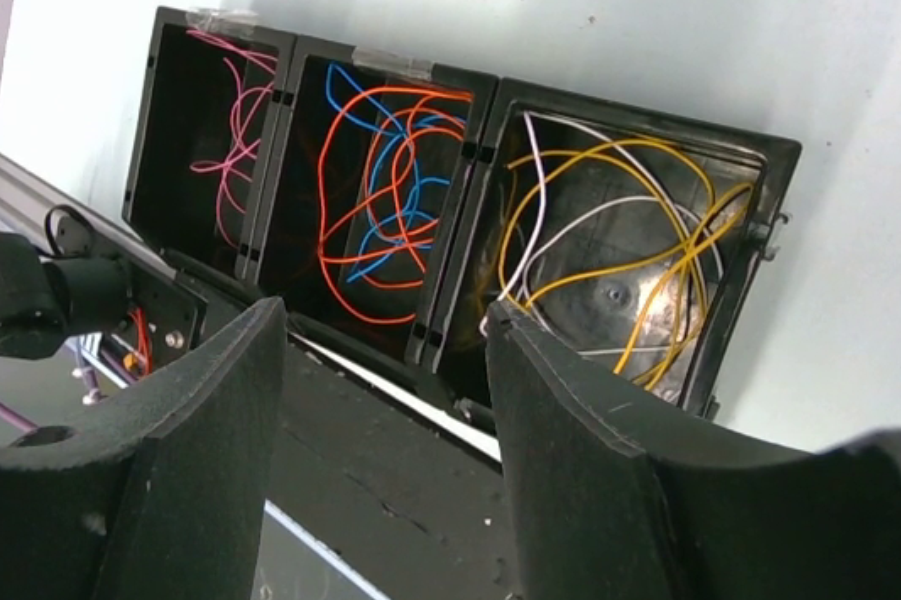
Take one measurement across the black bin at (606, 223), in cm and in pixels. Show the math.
True size ≈ 12.0 cm
Edge pixels: (457, 233), (741, 302)
Apparent size = √((741 − 457)² + (302 − 233)²) = 292 px
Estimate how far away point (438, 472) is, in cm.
40.3
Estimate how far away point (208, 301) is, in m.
0.509
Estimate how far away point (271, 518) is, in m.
0.483
